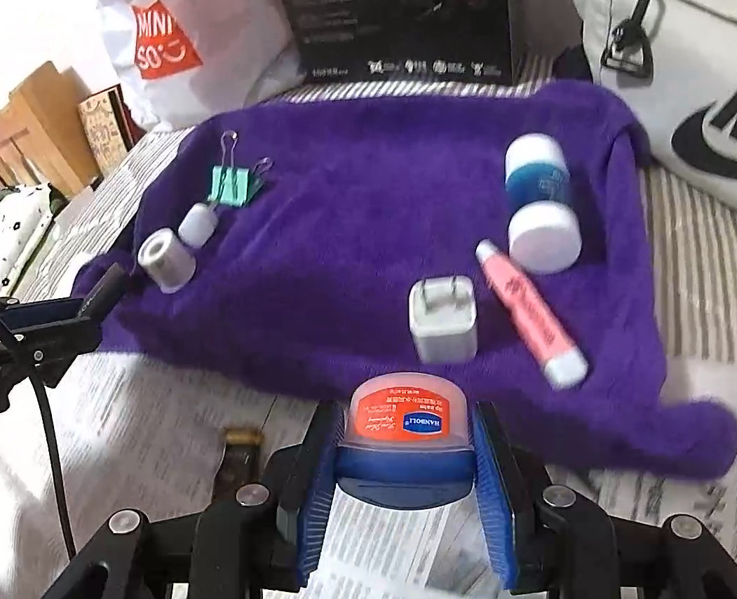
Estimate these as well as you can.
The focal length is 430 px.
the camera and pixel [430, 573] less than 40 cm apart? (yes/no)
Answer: yes
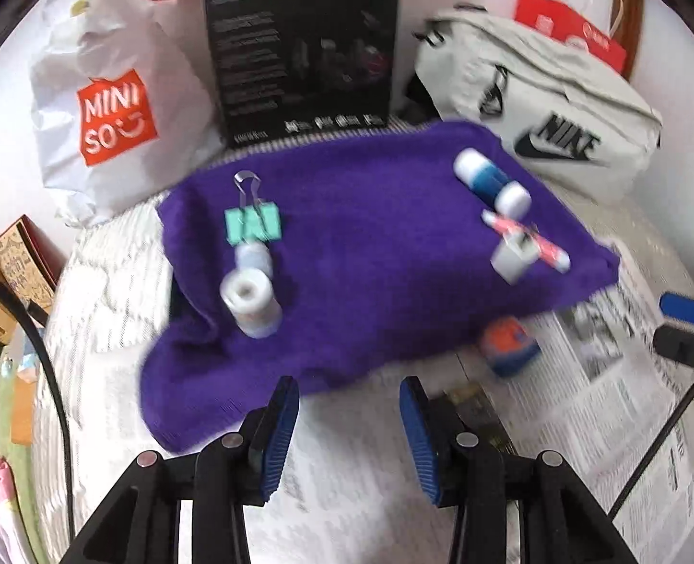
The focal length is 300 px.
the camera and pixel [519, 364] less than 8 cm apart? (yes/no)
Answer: no
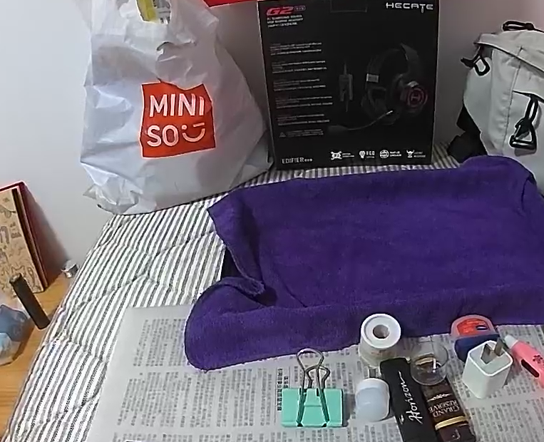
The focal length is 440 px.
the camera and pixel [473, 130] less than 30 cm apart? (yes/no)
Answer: no
